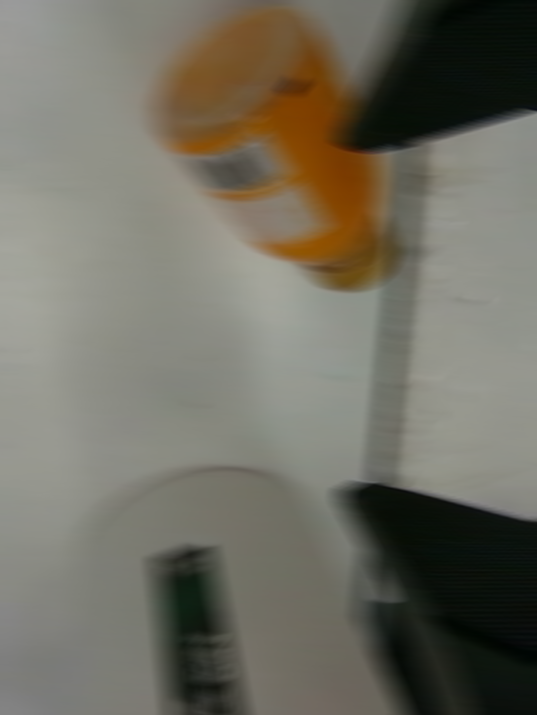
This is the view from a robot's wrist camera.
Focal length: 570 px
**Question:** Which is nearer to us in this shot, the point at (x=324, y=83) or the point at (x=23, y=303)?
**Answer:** The point at (x=324, y=83).

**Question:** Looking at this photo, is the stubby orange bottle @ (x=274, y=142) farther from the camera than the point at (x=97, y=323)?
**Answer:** No.

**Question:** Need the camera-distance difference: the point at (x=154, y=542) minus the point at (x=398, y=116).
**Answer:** 194 millimetres.

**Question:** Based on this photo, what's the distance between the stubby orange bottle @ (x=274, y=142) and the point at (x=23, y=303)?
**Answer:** 149 millimetres.

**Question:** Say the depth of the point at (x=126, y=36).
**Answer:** 207 millimetres.

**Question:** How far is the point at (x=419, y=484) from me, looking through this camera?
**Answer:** 405 millimetres.

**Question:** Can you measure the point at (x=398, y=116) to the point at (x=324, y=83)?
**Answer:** 66 millimetres.

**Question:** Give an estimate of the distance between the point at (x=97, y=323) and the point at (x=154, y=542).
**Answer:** 123 millimetres.

